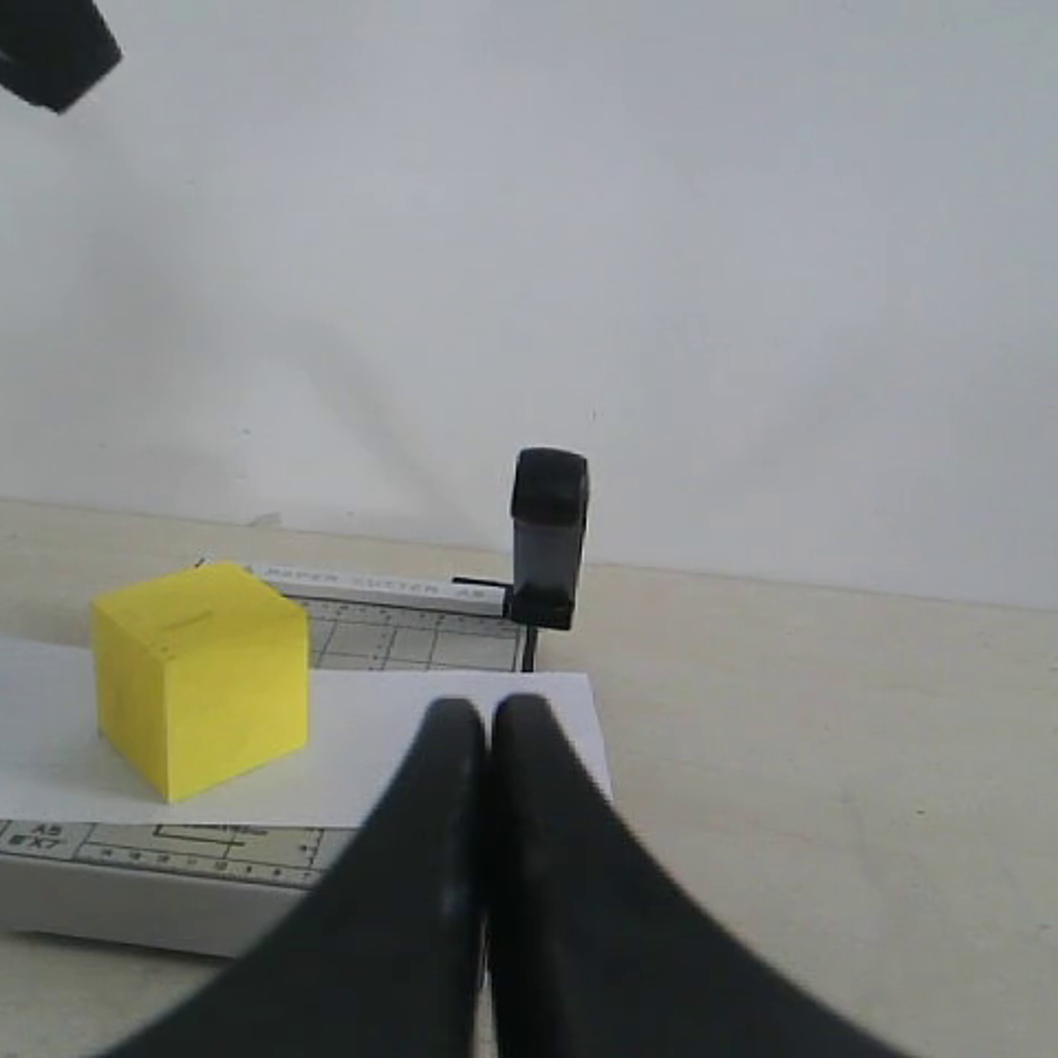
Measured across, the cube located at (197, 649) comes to 0.089 m.
